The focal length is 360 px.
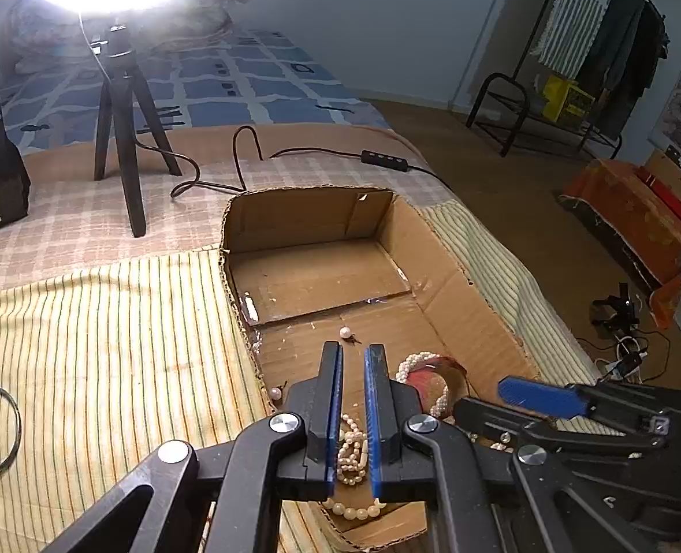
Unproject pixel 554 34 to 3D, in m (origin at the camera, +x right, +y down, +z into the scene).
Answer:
(1.081, -1.225, 1.250)

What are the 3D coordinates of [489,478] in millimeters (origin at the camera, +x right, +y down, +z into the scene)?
(32, 45, 64)

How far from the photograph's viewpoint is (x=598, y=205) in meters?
1.261

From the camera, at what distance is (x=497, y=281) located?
0.372 metres

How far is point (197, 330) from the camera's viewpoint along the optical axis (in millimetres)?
256

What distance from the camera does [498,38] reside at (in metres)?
1.624

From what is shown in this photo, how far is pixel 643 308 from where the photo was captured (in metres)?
1.056

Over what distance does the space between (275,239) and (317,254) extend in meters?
0.042

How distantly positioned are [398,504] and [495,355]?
0.435 ft

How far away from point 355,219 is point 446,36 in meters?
1.822

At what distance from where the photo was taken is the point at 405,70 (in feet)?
5.466

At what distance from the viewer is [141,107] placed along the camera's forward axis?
11.69 inches

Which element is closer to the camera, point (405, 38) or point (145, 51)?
point (145, 51)

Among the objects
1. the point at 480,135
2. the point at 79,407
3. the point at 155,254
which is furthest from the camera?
the point at 480,135

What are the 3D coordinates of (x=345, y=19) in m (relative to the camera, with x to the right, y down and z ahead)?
(0.015, -1.188, 1.343)

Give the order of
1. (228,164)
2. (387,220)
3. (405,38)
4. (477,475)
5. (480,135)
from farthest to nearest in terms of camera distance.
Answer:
(480,135)
(405,38)
(228,164)
(387,220)
(477,475)

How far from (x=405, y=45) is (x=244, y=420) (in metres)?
1.892

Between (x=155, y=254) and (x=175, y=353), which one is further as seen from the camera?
(x=155, y=254)

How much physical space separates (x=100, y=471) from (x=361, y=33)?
1.826m

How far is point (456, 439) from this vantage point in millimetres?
74

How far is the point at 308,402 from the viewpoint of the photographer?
91 mm

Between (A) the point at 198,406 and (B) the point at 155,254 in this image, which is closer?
(A) the point at 198,406

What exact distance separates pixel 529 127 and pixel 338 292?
2386mm
